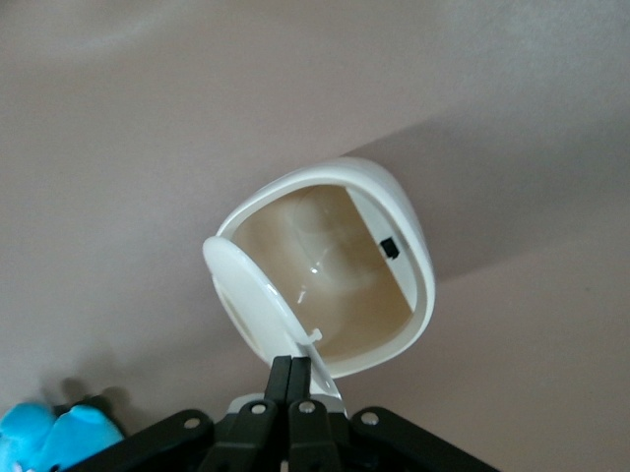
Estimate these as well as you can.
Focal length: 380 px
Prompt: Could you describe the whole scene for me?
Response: An open white container with rounded corners sits on a plain greyish-beige surface, its lid swung toward the black gripper at the bottom of the view. Part of a bright blue object shows in the lower left corner. Soft shadows fall across the surface, and the rest of it is mostly bare.

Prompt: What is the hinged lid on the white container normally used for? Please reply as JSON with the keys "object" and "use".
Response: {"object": "hinged lid", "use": "covering and closing the container's opening"}

Prompt: Give me the range from the camera to the surface at [395, 159]. (in cm) Return JSON.
Response: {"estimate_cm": 32.7}

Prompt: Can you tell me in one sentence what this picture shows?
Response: A black gripper is positioned near an open white container with a hinged lid on a plain greyish-beige surface, with part of a bright blue object in the lower left corner.

Prompt: Distance from the surface at [560, 456] to the surface at [18, 179], in cm? Return JSON.
Response: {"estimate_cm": 64.3}

Prompt: Please report the distance between the lens and the open trash can at pixel [335, 265]. (in cm) Return JSON.
Response: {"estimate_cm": 35.8}

